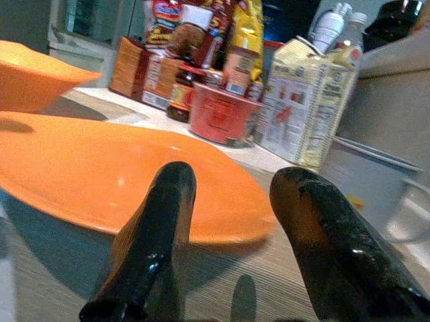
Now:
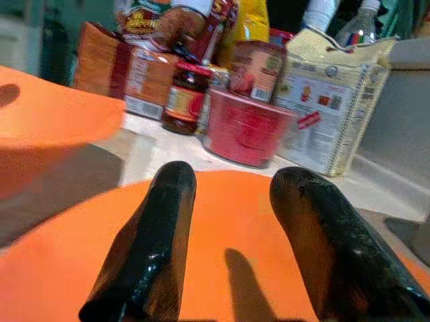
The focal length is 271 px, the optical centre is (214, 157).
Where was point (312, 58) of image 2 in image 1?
[290, 62]
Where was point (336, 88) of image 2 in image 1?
[302, 85]
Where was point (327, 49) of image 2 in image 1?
[308, 55]
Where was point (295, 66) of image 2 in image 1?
[276, 69]
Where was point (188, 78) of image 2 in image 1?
[186, 77]
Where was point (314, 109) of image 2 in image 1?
[287, 105]
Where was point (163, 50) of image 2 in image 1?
[174, 56]
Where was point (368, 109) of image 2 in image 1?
[338, 106]
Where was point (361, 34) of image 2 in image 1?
[347, 44]
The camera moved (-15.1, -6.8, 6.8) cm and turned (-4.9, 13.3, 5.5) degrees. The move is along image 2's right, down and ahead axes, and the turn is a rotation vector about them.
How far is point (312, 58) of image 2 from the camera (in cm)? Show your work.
Match in image 1: (290, 62)
Lens distortion: small
Without the rotation = (290, 62) rotated by (4.9, -13.3, -5.5) degrees = (216, 35)
Disparity in x = 216 − 312 = -96 px
Pixels from centre = 216 − 214 = 2 px
Depth = (focal length × move right − pixels from centre × move ahead) / disparity = (271 × (-15.1) − 2 × 6.8) / (-96) = (-4092.1 − 13.6) / (-96) = -4105.7 / (-96) = 42.8 cm
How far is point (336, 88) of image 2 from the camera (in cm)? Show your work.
Match in image 1: (302, 85)
Lens distortion: small
Without the rotation = (302, 85) rotated by (4.9, -13.3, -5.5) degrees = (230, 58)
Disparity in x = 230 − 336 = -106 px
Pixels from centre = 230 − 214 = 16 px
Depth = (focal length × move right − pixels from centre × move ahead) / disparity = (271 × (-15.1) − 16 × 6.8) / (-106) = (-4092.1 − 108.8) / (-106) = -4200.9 / (-106) = 39.6 cm
